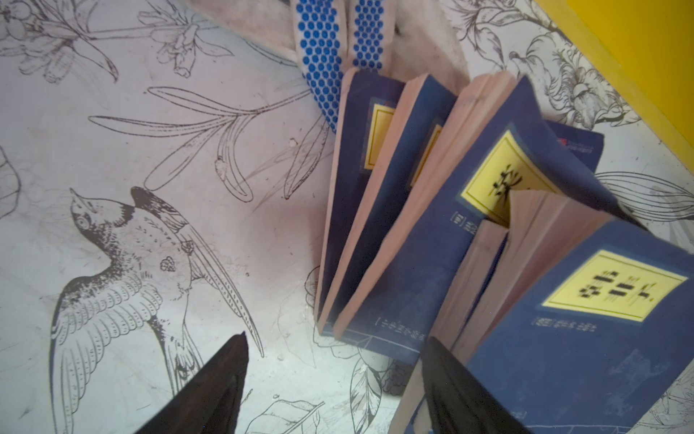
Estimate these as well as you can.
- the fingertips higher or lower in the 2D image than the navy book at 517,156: Lower
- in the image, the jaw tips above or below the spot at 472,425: Above
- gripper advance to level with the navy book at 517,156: 4 centimeters
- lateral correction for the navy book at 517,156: Right
